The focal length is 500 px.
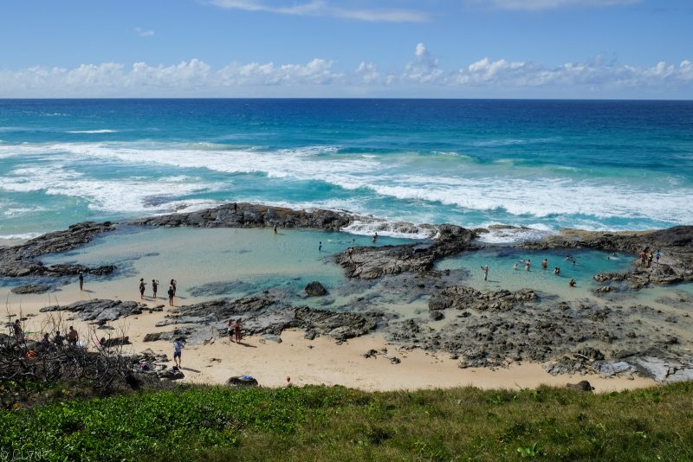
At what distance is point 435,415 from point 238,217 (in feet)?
89.1

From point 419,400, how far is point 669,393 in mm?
6421

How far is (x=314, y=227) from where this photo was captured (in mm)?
35531

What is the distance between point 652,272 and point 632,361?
32.5 ft

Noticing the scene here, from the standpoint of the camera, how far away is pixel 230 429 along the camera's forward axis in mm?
11102

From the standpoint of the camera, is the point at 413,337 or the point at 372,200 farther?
the point at 372,200

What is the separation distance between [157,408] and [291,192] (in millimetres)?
35228

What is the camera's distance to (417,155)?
63094mm

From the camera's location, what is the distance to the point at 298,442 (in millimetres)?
10484

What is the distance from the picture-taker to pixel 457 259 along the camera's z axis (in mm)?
29109

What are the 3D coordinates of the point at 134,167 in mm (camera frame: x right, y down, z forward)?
(-24228, -7283, 57656)

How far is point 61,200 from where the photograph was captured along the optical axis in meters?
43.4

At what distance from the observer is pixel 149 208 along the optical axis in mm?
40812

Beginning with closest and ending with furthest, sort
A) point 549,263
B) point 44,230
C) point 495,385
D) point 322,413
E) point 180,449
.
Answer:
point 180,449, point 322,413, point 495,385, point 549,263, point 44,230

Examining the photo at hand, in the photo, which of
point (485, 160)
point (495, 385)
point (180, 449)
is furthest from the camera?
point (485, 160)

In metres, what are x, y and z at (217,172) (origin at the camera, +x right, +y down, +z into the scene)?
(-14.00, -6.36, 54.84)

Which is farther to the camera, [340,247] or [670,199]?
[670,199]

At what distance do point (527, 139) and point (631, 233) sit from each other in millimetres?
49882

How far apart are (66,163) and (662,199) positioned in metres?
62.0

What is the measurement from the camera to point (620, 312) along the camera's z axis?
22406 millimetres

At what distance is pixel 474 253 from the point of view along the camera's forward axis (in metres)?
30.1

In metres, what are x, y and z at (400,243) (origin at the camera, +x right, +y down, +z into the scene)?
(3.47, 0.81, 32.31)

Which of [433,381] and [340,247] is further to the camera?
[340,247]
